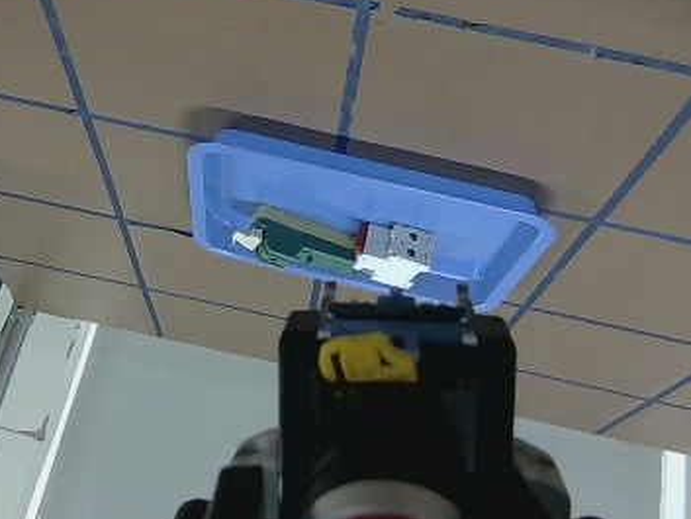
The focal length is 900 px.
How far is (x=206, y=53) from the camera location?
69.0 cm

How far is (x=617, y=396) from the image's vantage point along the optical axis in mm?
1289

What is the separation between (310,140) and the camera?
78.4cm

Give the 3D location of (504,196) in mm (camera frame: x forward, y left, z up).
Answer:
(801, -139, 55)

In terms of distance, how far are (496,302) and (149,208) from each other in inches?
15.40

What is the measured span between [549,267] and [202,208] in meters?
0.359

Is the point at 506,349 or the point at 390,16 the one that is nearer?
the point at 506,349

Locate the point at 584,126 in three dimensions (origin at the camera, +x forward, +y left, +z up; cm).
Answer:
(68.4, -18.0, 10.1)

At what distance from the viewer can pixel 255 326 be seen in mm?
1331

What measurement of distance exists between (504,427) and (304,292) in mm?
983

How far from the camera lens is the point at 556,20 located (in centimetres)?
57.8

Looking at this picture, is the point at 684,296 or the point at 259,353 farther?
the point at 259,353

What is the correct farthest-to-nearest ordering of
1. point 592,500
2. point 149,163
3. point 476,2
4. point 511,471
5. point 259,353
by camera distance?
point 592,500 > point 259,353 > point 149,163 > point 476,2 > point 511,471

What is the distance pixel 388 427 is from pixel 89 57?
628 mm

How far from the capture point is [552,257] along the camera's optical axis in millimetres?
917

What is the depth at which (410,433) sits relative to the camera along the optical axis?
0.549 ft

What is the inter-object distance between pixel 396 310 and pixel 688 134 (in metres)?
0.549

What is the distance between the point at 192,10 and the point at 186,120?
0.550 feet

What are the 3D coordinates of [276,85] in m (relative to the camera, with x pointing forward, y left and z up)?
(0.711, 0.055, 0.139)

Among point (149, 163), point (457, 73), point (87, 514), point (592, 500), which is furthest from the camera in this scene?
point (87, 514)

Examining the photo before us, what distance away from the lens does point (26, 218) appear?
1106 mm

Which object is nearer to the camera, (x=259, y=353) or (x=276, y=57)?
(x=276, y=57)

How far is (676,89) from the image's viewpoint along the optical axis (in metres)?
0.622
